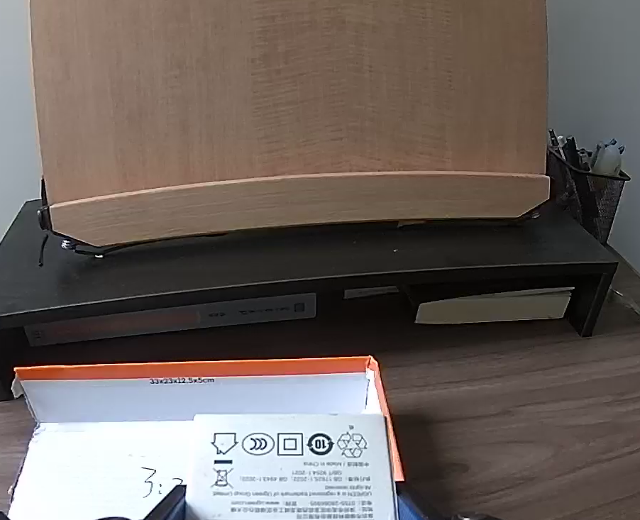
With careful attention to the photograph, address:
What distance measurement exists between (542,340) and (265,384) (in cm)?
24.1

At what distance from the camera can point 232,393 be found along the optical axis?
0.312 meters

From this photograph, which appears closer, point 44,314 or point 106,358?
point 44,314

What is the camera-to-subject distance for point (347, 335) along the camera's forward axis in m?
0.407

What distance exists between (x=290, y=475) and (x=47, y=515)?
0.722ft

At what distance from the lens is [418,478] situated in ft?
0.965

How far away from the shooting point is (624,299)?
47.2 cm

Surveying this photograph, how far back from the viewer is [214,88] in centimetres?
35.5

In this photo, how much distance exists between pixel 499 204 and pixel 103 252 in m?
0.300

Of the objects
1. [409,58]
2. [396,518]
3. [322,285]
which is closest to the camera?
[396,518]

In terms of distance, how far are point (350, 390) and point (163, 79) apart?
245 mm

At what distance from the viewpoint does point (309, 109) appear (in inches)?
14.61

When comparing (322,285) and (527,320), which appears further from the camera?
(527,320)

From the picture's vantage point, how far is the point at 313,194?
0.374 m

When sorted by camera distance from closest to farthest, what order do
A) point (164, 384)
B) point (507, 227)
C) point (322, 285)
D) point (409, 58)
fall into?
point (164, 384), point (322, 285), point (409, 58), point (507, 227)

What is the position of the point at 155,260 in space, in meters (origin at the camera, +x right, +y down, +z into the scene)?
(-0.112, -0.002, 0.353)

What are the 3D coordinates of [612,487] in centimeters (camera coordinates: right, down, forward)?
(19.5, 13.7, 28.6)

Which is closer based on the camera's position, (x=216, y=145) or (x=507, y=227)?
(x=216, y=145)

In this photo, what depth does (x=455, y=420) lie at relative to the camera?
0.336m

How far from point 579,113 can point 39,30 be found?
0.546 metres

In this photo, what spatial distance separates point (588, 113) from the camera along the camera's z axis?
55.5 cm

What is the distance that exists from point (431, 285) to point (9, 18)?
441mm

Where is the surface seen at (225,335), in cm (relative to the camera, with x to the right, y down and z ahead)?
(-7.3, 5.8, 40.4)
